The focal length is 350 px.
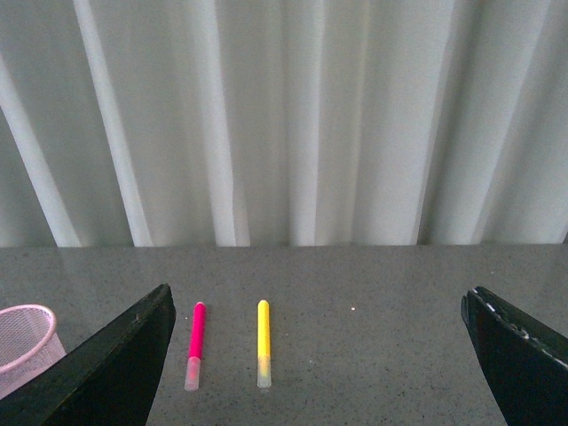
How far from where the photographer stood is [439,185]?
637mm

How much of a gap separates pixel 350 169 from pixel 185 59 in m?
0.320

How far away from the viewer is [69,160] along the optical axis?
593 millimetres

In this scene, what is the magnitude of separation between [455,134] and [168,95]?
1.558ft

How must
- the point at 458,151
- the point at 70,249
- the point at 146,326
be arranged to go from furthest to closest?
the point at 70,249
the point at 458,151
the point at 146,326

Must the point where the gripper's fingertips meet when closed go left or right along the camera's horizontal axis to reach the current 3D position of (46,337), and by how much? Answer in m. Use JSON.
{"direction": "left", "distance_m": 0.224}

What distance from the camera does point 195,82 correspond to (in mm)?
544

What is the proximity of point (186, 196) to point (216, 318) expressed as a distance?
261 millimetres

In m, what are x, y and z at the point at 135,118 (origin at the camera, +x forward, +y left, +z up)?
(0.541, 0.229, 0.152)

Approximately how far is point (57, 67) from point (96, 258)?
12.45 inches

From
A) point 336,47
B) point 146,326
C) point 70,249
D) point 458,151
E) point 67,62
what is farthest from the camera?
point 70,249

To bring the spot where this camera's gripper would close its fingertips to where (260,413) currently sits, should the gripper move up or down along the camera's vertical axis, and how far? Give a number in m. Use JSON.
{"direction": "down", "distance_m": 0.184}

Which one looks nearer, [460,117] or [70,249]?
[460,117]

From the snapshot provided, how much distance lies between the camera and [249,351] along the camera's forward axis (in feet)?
1.448

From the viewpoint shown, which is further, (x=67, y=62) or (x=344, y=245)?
(x=344, y=245)

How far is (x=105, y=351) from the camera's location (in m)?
0.071

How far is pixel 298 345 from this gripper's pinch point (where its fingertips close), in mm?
374

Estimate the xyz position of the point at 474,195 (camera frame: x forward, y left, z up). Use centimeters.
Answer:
(60.8, -32.9, 3.7)

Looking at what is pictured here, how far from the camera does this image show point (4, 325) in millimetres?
351

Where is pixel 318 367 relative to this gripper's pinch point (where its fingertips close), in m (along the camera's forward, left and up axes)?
(0.317, -0.032, -0.156)

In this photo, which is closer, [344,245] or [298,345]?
[298,345]

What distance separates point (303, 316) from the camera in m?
0.492

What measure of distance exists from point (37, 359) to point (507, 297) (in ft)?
1.944

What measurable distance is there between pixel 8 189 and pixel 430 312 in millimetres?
741

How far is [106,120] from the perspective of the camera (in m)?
0.527

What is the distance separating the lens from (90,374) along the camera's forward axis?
65 mm

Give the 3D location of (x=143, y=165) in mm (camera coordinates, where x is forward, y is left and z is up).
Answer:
(581, 232, 85)
